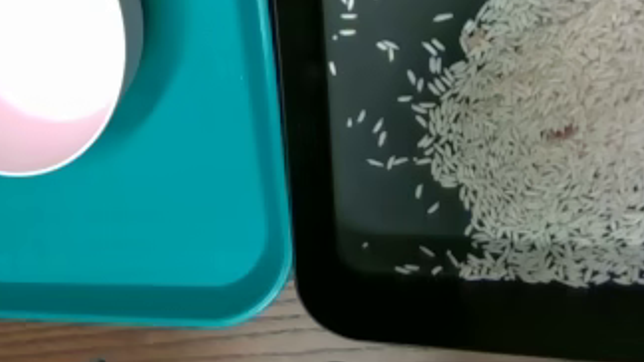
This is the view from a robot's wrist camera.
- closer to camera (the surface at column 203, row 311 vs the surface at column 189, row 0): the surface at column 189, row 0
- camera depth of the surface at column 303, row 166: 10.4 in
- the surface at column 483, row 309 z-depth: 11.2 in
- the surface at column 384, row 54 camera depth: 10.5 in
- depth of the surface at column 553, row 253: 11.2 in
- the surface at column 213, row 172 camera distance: 11.7 in
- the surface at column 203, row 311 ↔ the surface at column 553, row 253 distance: 6.2 in
